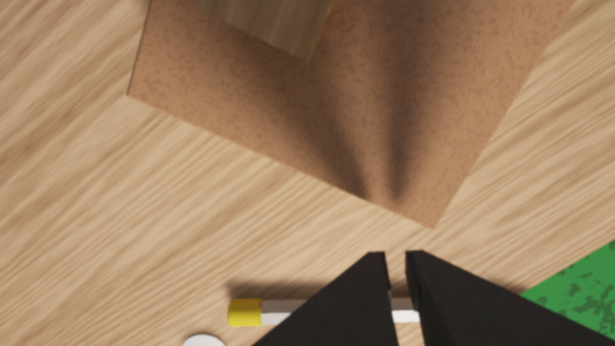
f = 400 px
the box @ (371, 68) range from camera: 96 millimetres
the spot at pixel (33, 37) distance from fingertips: 125 millimetres
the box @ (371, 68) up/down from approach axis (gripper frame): Up: 46 millimetres
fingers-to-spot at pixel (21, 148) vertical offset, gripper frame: Up: 20 millimetres
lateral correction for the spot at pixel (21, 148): Left
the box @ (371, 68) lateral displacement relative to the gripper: Left: 6 millimetres
